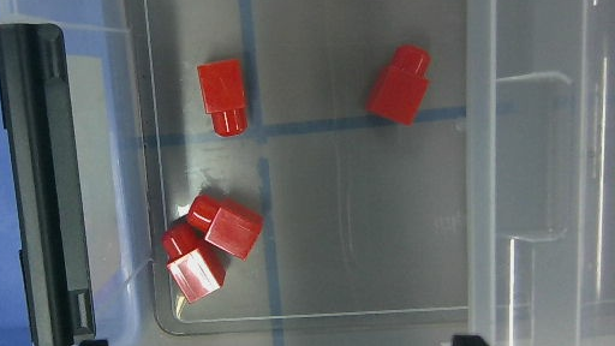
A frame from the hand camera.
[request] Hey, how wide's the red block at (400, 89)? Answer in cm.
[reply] Somewhere near 3.3 centimetres.
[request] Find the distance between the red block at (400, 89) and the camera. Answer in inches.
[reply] Roughly 15.8 inches.
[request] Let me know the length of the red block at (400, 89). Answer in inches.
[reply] My estimate is 2.2 inches.
